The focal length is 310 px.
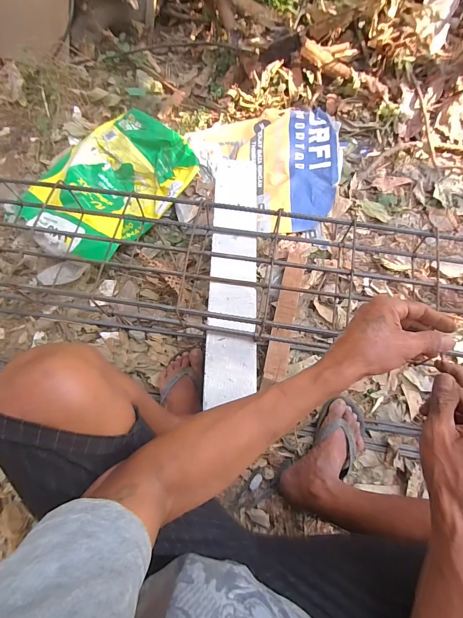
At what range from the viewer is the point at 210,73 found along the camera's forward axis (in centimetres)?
100.4

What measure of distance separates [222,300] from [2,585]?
0.503m

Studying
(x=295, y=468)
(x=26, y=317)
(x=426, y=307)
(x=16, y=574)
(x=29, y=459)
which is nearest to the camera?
(x=16, y=574)

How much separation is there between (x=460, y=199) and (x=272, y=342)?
2.199 feet

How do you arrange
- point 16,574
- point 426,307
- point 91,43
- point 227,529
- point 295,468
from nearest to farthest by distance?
point 16,574 → point 426,307 → point 227,529 → point 295,468 → point 91,43

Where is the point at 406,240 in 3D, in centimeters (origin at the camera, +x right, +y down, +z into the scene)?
(48.3, -19.0, 85.8)

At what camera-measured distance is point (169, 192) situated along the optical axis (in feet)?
2.858

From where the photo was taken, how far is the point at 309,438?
28.00 inches

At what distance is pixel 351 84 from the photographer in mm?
926

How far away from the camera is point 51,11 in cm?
91.8

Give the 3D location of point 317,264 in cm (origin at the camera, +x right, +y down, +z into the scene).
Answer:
(23.9, -12.3, 85.6)

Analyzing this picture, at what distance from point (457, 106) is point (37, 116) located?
1.241 meters

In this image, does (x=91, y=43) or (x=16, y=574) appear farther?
(x=91, y=43)

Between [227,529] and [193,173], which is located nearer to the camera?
[227,529]

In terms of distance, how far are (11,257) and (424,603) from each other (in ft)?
3.617

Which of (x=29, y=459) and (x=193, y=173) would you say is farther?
(x=193, y=173)

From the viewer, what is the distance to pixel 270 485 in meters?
0.692

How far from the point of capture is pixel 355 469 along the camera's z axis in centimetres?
68.9

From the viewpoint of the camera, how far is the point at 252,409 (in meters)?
0.329

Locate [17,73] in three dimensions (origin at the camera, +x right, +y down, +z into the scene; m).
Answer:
(-0.662, -0.728, 0.962)

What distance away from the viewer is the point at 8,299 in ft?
2.736

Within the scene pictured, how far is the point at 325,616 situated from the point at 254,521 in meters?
0.296

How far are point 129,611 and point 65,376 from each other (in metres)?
0.191
